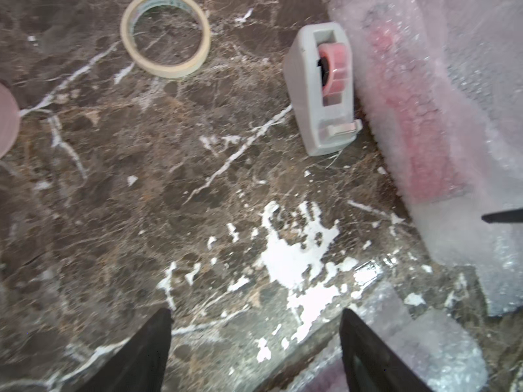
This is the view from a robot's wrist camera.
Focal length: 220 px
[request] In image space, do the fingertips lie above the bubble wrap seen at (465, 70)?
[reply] no
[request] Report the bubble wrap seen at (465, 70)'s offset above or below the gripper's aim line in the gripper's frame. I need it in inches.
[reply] up: 3.8
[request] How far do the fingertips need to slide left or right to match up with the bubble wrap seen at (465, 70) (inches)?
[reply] right: 11.4
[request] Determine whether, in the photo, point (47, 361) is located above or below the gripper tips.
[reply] below
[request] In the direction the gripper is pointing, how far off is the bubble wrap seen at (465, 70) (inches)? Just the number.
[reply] 10.9
